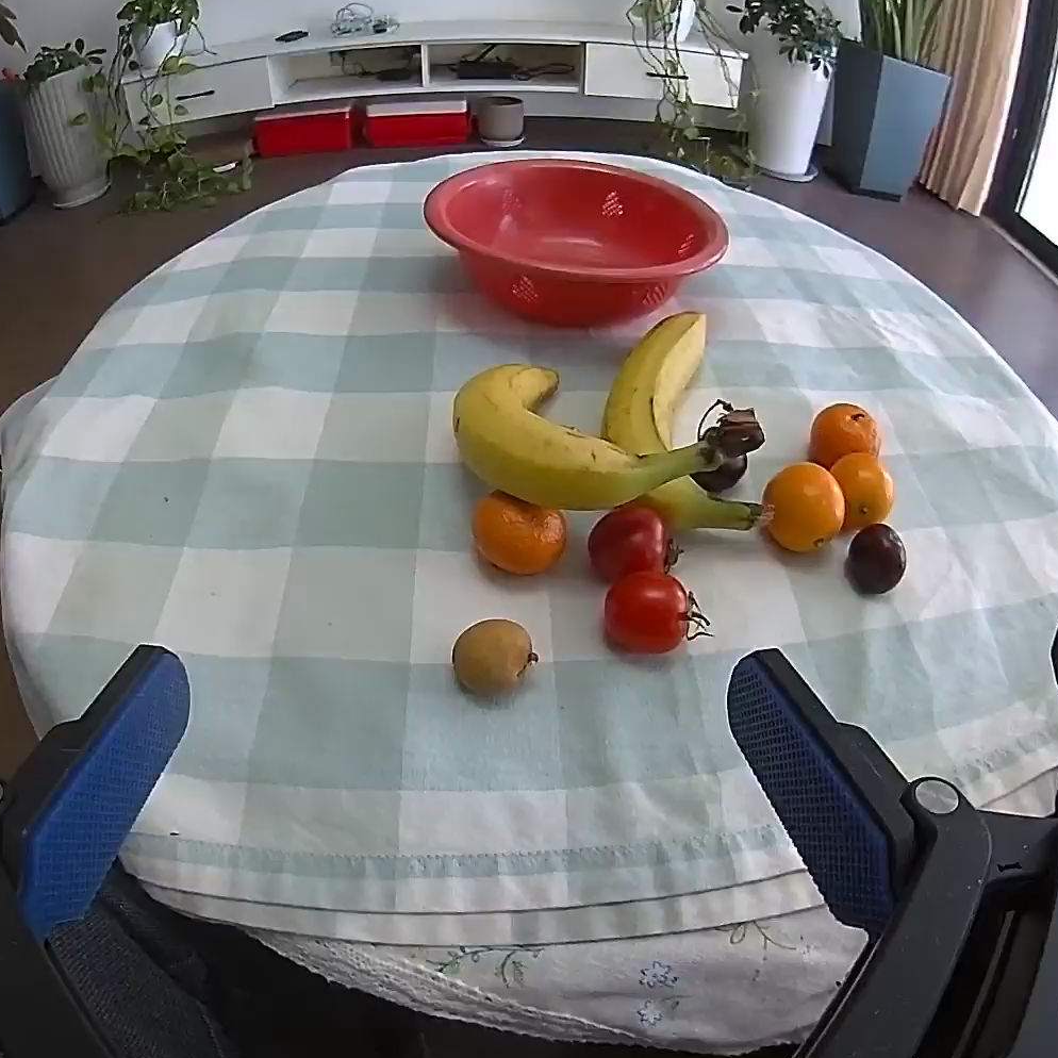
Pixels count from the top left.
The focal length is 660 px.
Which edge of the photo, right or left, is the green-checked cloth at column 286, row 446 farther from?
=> right
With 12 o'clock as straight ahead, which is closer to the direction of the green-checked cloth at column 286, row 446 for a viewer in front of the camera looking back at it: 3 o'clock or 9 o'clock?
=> 3 o'clock
